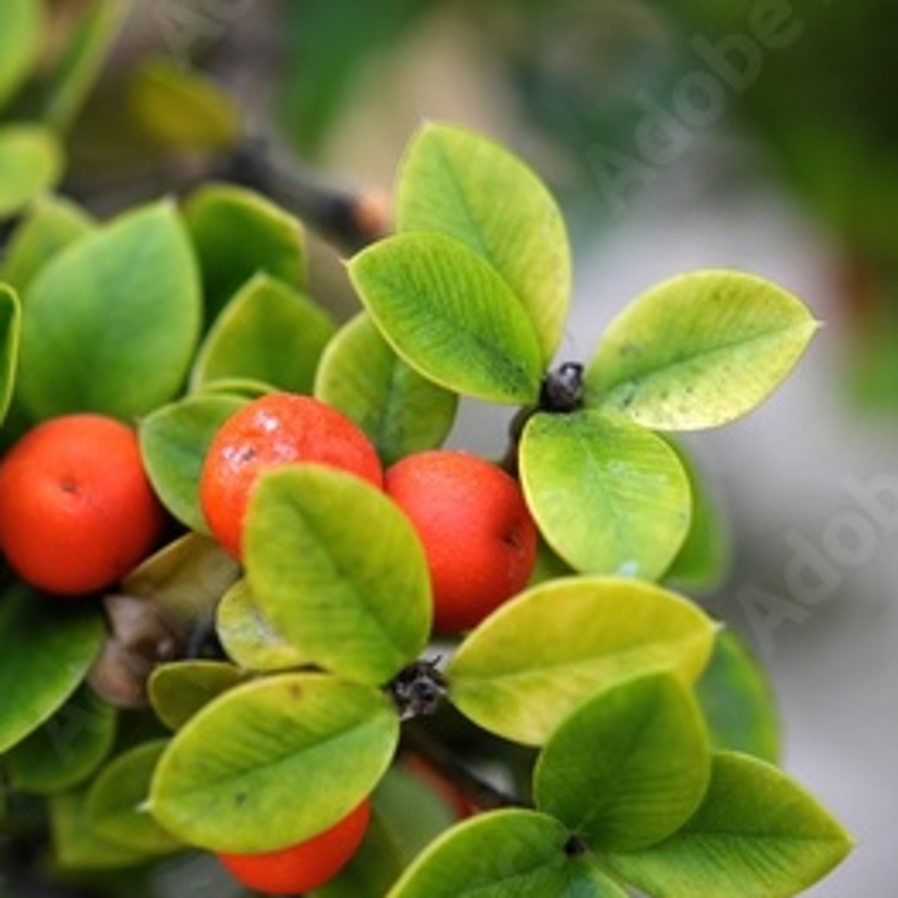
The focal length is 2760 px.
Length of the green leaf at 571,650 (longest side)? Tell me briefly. around 24 millimetres
